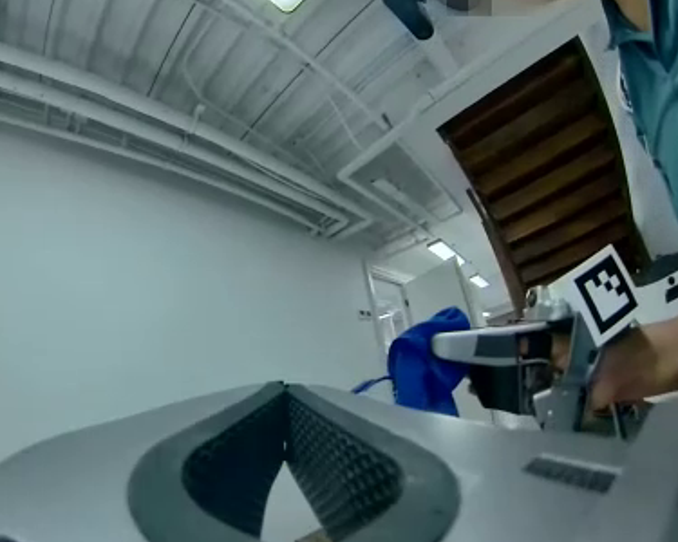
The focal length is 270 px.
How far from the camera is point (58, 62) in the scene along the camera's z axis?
619 mm

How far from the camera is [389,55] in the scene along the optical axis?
1343 millimetres

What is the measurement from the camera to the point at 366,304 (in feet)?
8.75

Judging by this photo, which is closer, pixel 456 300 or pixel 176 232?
pixel 176 232

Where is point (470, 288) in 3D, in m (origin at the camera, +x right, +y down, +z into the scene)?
(1.415, 0.191, 2.891)

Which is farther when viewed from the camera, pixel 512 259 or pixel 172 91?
pixel 512 259

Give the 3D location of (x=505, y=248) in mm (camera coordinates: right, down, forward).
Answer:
(1564, -191, 2457)

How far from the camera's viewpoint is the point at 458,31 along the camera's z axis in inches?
49.61

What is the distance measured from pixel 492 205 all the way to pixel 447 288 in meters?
1.01

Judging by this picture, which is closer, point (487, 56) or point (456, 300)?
point (487, 56)

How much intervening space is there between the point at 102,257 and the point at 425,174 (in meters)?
2.34

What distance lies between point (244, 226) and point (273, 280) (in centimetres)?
45.3

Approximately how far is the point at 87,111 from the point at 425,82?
6.513 ft

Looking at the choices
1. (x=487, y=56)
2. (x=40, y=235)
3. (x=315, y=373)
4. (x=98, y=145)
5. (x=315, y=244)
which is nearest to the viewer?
(x=40, y=235)

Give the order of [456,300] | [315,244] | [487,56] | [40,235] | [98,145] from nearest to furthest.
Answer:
[40,235]
[98,145]
[487,56]
[315,244]
[456,300]

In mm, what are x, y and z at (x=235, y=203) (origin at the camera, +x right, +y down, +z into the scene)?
(-758, -508, 1885)

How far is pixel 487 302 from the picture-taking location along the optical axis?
4449mm

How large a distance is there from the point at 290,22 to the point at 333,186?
1.37 metres

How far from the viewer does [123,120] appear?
1.00 m

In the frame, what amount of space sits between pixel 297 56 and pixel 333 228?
1.44m

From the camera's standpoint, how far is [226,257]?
166.1 cm

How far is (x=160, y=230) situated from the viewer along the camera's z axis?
135.7 centimetres

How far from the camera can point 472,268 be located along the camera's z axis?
4179 mm
